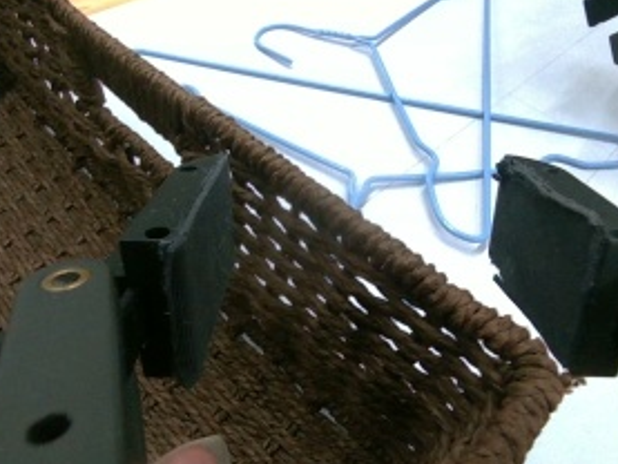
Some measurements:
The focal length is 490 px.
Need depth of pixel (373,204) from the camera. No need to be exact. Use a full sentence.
From the look of it, pixel (373,204) is 30cm from the camera.
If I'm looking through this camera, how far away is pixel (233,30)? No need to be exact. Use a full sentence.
Pixel (233,30) appears at a camera distance of 42cm.
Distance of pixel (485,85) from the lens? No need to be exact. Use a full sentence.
The distance between the camera and pixel (485,85) comes out to 39cm.
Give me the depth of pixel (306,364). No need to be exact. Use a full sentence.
From the lens, pixel (306,364) is about 21cm away.
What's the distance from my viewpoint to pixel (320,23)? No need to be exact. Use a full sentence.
The distance between the camera and pixel (320,23) comes out to 44cm.
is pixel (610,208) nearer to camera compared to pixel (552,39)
yep
